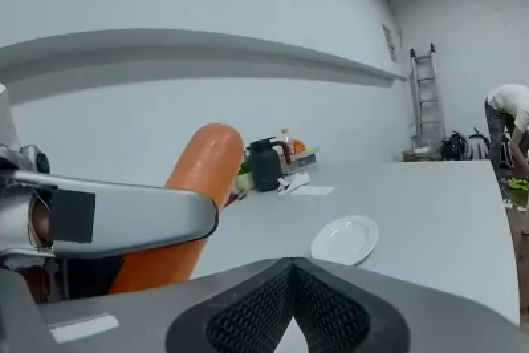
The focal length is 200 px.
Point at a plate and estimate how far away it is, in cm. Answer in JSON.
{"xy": [346, 239], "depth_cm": 38.4}
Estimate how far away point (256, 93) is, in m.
1.079
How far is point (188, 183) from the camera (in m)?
0.121
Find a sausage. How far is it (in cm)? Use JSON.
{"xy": [196, 170], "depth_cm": 12.7}
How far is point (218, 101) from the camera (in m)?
0.923
